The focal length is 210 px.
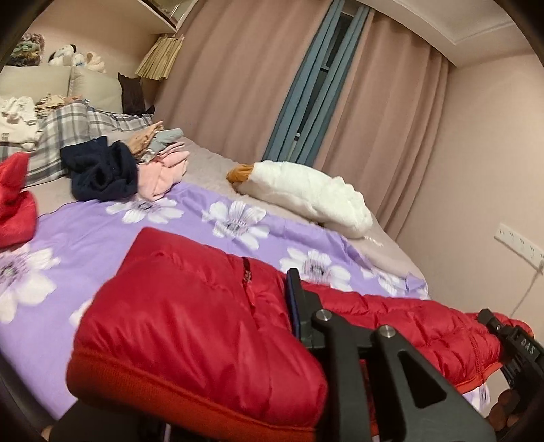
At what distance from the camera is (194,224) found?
1.904 feet

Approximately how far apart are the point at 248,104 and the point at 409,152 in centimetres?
126.1

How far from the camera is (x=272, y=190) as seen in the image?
30.38 inches

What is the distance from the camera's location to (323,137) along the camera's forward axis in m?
1.308

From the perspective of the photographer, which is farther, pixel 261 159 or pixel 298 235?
pixel 261 159

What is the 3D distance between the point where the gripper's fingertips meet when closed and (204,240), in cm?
43.0

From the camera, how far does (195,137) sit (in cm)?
135.9

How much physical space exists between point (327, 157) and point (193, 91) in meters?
1.091

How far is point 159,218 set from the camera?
530 mm

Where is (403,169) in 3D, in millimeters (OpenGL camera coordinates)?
(1018, 424, -1364)

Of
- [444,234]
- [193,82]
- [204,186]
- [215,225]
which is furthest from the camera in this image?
[193,82]

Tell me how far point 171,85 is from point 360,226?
5.230 ft

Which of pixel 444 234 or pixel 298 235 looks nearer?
pixel 298 235

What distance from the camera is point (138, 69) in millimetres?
1019

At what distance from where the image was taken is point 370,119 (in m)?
1.243

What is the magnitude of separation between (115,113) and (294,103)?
1149mm

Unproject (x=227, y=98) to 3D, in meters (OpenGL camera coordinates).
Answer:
(-0.311, 0.876, -1.259)

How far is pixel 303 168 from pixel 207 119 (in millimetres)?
932

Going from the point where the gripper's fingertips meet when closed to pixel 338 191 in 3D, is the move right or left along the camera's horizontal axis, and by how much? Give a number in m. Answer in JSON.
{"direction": "right", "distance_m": 0.255}

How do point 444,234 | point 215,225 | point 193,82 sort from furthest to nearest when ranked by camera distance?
point 193,82
point 444,234
point 215,225

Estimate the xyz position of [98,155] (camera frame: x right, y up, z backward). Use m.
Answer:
(-0.587, 0.230, -0.499)

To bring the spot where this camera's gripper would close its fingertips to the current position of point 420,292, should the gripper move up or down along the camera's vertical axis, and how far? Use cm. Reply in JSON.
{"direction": "down", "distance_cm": 23.8}

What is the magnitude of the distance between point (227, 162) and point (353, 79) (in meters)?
1.054

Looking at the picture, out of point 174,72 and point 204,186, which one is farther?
point 174,72

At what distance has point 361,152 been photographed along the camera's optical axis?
4.358ft

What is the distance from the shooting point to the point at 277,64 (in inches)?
45.54

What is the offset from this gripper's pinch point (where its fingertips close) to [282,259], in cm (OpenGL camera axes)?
(2.9, -6.6, -45.1)
